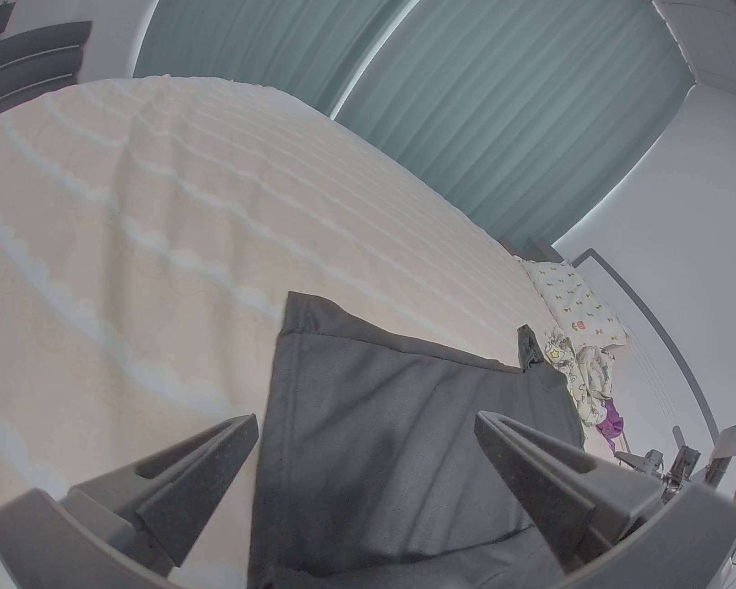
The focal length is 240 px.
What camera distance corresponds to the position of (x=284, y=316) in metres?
0.161

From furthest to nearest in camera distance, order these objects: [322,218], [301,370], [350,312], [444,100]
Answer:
[444,100] → [322,218] → [350,312] → [301,370]

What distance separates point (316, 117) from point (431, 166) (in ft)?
2.696

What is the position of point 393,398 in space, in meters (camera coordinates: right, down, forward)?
(0.019, 0.075, 0.162)

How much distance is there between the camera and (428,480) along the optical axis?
127mm

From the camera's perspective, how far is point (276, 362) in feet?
0.443

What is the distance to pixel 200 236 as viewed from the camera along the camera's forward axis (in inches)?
6.25

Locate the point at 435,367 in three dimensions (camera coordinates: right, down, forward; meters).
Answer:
(0.064, 0.068, 0.214)

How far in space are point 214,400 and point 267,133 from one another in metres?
0.478

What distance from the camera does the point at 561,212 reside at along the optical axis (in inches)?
57.01

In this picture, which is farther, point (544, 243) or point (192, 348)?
point (544, 243)

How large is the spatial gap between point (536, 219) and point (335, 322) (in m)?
1.951

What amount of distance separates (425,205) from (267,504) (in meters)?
0.756

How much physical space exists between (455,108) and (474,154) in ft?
0.997

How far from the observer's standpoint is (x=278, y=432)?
0.106m

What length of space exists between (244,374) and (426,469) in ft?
0.428

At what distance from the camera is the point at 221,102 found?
1.263 feet

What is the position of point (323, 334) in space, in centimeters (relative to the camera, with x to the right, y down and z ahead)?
(-3.1, 2.8, 16.4)

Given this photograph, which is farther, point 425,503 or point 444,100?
point 444,100

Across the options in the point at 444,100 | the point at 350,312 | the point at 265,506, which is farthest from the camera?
the point at 444,100

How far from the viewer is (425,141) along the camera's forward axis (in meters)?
1.253

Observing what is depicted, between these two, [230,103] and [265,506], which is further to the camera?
[230,103]

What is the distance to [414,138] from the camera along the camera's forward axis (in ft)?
4.085
